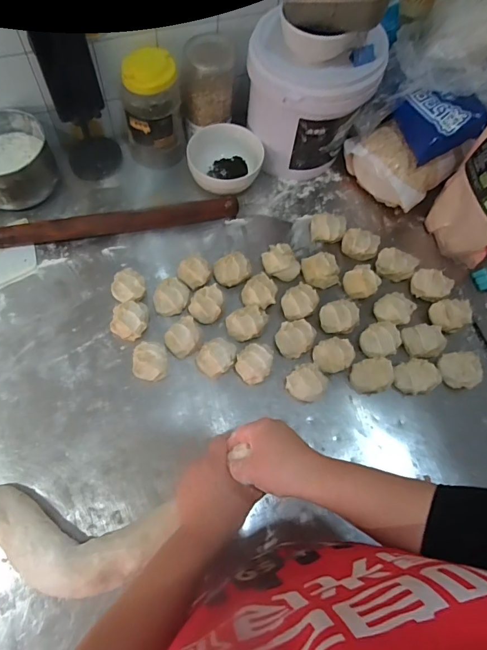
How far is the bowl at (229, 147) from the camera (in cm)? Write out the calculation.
Opposite edges: (186, 156), (264, 156)
Physical span ≈ 14.0 cm
Apparent span = 264 - 186 = 78 px
Focal length ≈ 410 px
Depth = focal length × physical span / apparent span = 410 × 14.0 / 78 = 73.6 cm
